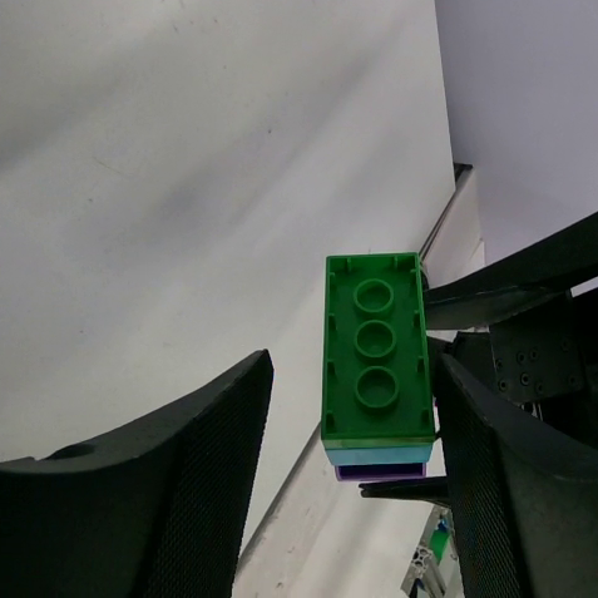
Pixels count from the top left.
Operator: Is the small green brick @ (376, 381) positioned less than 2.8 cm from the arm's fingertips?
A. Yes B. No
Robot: A
